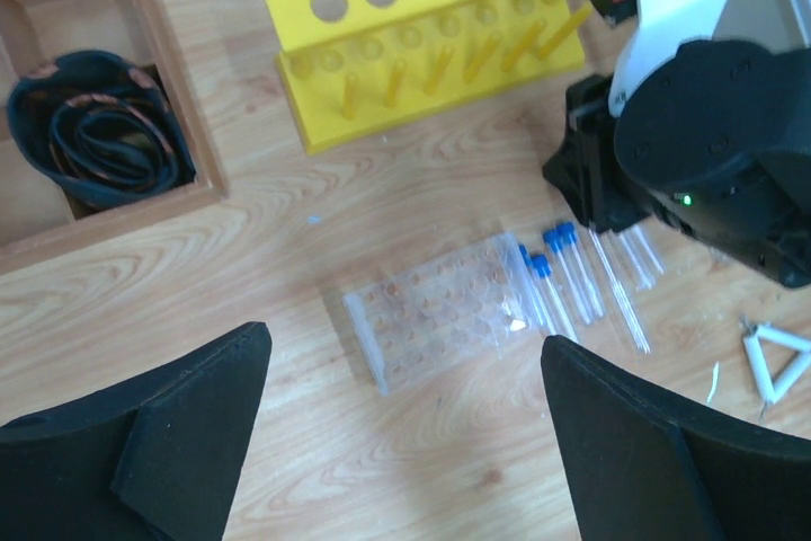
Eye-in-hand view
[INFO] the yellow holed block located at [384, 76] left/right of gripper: left
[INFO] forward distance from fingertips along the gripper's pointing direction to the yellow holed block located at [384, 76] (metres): 0.266
